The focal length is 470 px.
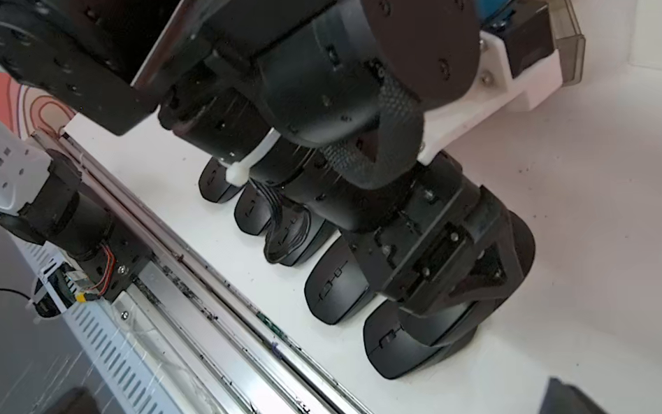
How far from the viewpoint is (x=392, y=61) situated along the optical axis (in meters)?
0.126

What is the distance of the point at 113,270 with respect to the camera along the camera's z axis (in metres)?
0.563

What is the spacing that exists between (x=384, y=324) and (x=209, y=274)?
21.5cm

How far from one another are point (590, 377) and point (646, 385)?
3.5 centimetres

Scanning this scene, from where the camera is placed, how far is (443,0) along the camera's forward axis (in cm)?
14.7

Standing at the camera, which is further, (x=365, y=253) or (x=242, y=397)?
(x=242, y=397)

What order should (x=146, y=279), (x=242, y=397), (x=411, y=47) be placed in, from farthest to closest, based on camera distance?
(x=146, y=279) → (x=242, y=397) → (x=411, y=47)

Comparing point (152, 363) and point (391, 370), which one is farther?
point (152, 363)

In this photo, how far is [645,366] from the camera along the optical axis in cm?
35.4

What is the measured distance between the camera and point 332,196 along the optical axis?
231 millimetres

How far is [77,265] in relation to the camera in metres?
0.587

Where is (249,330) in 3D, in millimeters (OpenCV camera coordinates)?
(-81, 111, 485)

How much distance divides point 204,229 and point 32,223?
18.5 centimetres

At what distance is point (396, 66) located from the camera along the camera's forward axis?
0.127 m

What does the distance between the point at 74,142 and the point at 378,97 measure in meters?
0.738

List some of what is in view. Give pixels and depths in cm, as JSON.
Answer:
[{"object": "metal rail", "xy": [258, 380], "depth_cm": 45.5}]

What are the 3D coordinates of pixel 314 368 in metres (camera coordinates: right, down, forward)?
(-0.015, 0.132, 0.443)

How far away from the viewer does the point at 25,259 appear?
64.1cm
